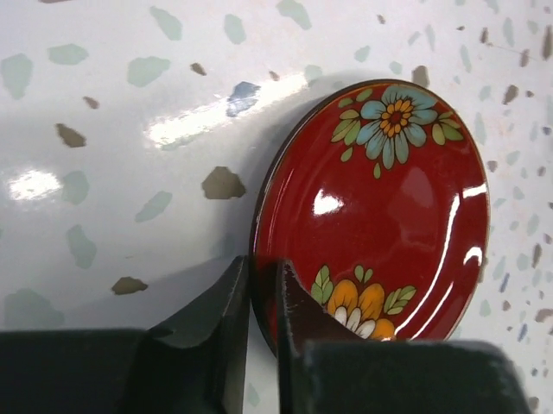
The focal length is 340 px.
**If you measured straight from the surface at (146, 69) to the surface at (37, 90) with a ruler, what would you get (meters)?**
0.037

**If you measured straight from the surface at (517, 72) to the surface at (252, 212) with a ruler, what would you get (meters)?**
0.221

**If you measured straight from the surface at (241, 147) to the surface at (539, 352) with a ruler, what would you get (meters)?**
0.325

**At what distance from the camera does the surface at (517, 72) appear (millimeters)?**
236

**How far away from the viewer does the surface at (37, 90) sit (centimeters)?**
11.3

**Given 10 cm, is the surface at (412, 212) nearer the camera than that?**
no

